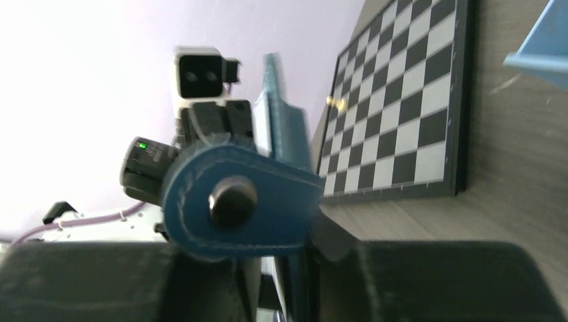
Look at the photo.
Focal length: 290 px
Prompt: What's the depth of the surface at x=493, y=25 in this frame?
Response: 26.9 cm

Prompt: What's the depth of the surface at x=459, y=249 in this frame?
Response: 3.3 cm

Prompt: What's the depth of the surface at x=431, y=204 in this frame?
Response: 28.4 cm

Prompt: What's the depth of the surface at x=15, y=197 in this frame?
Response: 70.7 cm

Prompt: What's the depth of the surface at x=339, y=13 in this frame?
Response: 66.1 cm

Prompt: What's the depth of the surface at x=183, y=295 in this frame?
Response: 4.9 cm

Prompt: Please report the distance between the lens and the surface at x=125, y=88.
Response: 65.7 cm

